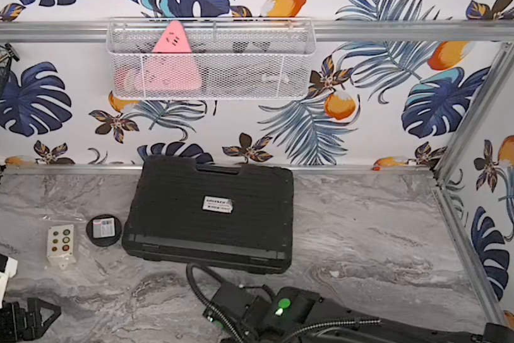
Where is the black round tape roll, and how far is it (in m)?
(103, 231), 1.090 m
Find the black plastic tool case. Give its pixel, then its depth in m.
(175, 203), 1.069 m
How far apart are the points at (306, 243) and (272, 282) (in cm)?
14.1
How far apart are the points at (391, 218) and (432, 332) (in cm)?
70.4
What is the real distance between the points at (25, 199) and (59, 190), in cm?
8.6
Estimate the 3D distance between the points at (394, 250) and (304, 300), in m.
0.595
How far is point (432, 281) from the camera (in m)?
1.031
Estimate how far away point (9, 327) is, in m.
0.750
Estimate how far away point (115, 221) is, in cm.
111.0
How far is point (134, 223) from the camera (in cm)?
104.1
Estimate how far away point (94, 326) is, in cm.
96.1
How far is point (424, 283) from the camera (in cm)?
102.8
